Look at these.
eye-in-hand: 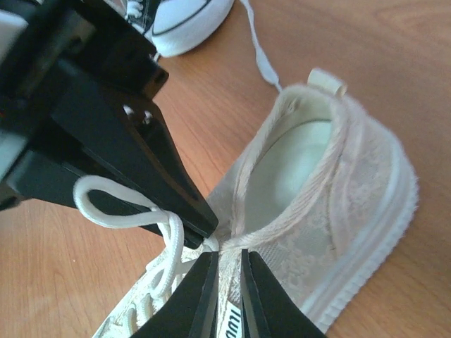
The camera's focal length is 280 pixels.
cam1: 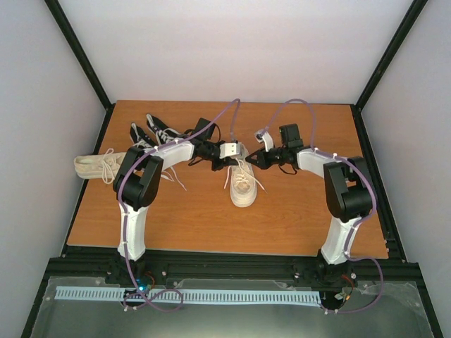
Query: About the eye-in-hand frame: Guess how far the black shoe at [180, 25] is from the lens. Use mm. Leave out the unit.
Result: 283
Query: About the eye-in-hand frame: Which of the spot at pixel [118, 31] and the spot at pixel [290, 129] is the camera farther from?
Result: spot at pixel [290, 129]
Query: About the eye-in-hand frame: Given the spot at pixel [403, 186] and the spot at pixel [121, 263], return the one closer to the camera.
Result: spot at pixel [403, 186]
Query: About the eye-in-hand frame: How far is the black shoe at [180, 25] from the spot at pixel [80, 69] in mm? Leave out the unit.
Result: 216
